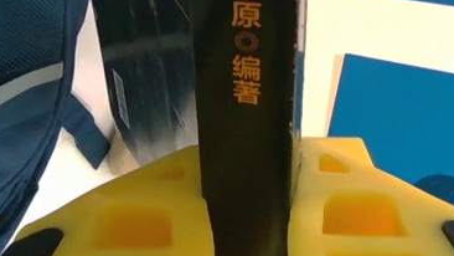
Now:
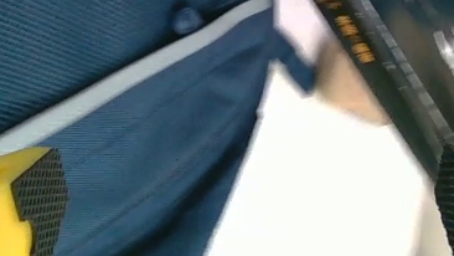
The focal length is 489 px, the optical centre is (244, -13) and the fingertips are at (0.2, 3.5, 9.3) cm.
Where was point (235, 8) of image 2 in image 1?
[21, 76]
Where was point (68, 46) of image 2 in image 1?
out of view
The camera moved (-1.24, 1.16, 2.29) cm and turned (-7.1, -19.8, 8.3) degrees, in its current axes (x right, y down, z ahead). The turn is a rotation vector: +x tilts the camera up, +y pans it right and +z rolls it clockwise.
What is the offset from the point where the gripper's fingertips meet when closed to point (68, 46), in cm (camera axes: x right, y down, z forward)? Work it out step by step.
Match in image 1: out of view, so can't triangulate
Depth by eye ≈ 19.0 cm
Right of the camera = (x - centre x) × depth / focal length = (68 - 244) × 19.0 / 489 = -6.8 cm
Down from the camera = (y - centre y) × depth / focal length = (46 - (-13)) × 19.0 / 489 = 2.3 cm
From the fingertips = (right, down, depth) - fingertips = (-6.8, 2.3, 19.0) - (0.2, 3.5, 9.3) = (-7.0, -1.2, 9.7) cm
Between the fingers? no
